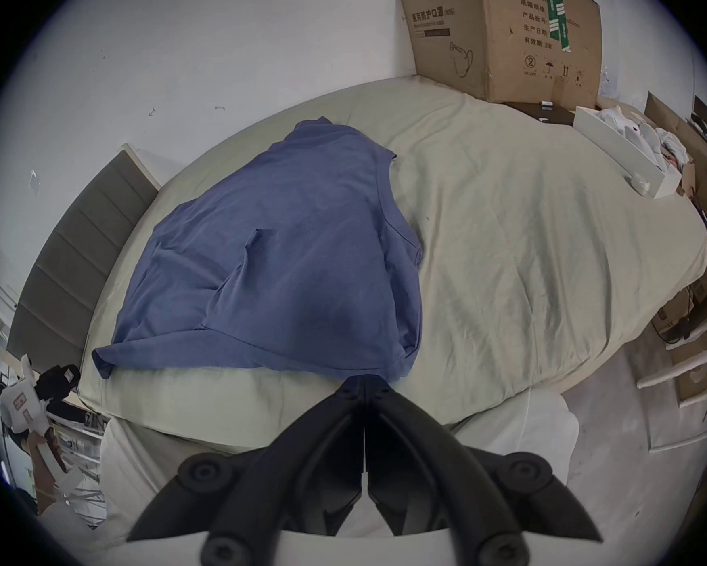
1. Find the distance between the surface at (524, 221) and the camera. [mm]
202 millimetres.
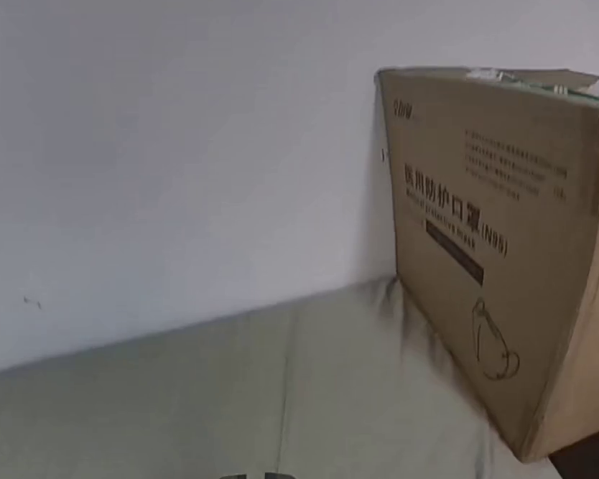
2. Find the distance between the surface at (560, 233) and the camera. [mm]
406 millimetres.
